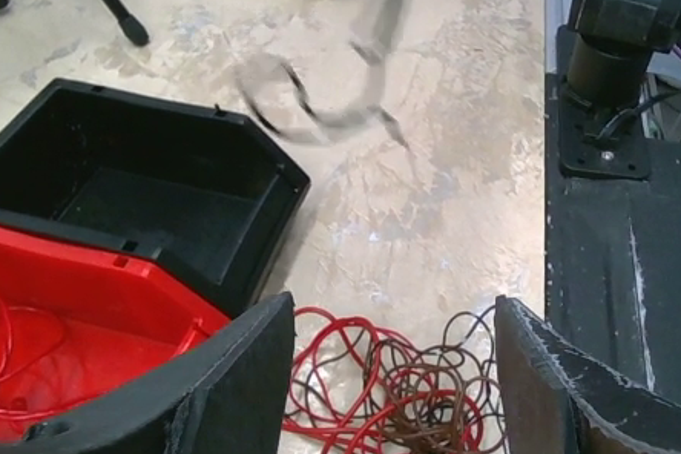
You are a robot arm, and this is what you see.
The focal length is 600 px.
Find the distance between the black bin and the camera. Roughly 44.7 cm from the viewpoint.
The black bin, length end to end? I'd say 18.5 cm.
